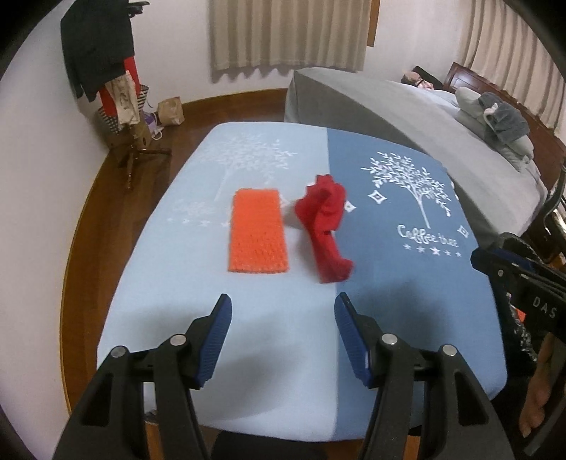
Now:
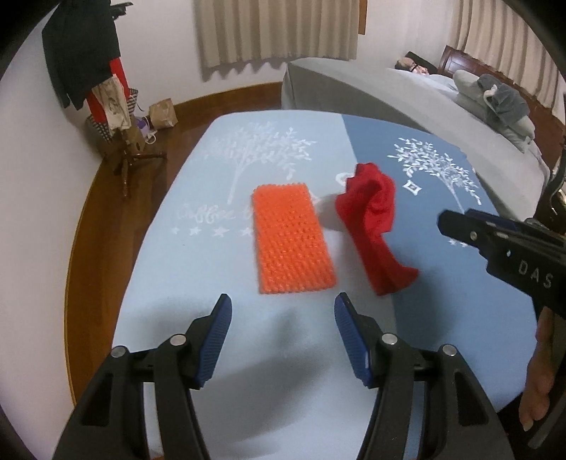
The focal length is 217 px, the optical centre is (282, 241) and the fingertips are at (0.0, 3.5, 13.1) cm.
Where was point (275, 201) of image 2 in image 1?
[250, 202]
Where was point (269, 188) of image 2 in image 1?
[247, 191]
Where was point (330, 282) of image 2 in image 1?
[282, 267]
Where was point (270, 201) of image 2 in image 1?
[246, 201]
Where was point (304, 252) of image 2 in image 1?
[265, 242]
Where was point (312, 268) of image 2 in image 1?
[270, 255]
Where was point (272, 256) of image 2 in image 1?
[241, 244]
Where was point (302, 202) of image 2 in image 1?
[272, 204]
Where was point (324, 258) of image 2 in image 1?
[281, 248]
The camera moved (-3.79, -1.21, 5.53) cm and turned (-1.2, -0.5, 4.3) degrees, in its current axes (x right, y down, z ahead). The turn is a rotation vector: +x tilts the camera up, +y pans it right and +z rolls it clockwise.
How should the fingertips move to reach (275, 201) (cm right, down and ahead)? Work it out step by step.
Match in image 1: (250, 202)
Lens distortion: small
Without the rotation = (250, 202) rotated by (1.2, 0.5, -4.3) degrees = (249, 200)
Shift in x = 249 - 275 = -26 px
Pixels from centre = 249 - 282 = -33 px
Depth = (focal length · move right - pixels from centre · move ahead) / shift = (217 · (-3.79) - (-33) · 5.53) / (-26) = (-822.43 - (-182.49)) / (-26) = -639.94 / (-26) = 24.6 cm
Right of the camera = (x - centre x) · depth / focal length = (275 - 282) · 24.6 / 217 = -0.8 cm
Down from the camera = (y - centre y) · depth / focal length = (201 - 241) · 24.6 / 217 = -4.5 cm
Offset = (right, down, depth) - fingertips = (-0.8, -4.5, 24.6) - (0.0, 3.5, 13.1) = (-0.8, -8.0, 11.5) cm
Between the fingers? no
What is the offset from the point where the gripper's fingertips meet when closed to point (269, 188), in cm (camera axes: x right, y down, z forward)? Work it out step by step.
Match in image 1: (247, 191)
Lens distortion: small
Without the rotation = (247, 191) rotated by (1.2, 0.5, -4.3) degrees = (245, 189)
Shift in x = 245 - 269 = -24 px
Pixels from centre = 245 - 282 = -37 px
Depth = (focal length · move right - pixels from centre · move ahead) / shift = (217 · (-3.79) - (-37) · 5.53) / (-24) = (-822.43 - (-204.61)) / (-24) = -617.82 / (-24) = 25.7 cm
Right of the camera = (x - centre x) · depth / focal length = (269 - 282) · 25.7 / 217 = -1.5 cm
Down from the camera = (y - centre y) · depth / focal length = (188 - 241) · 25.7 / 217 = -6.3 cm
Offset = (right, down, depth) - fingertips = (-1.5, -6.3, 25.7) - (0.0, 3.5, 13.1) = (-1.5, -9.8, 12.6) cm
Between the fingers? no
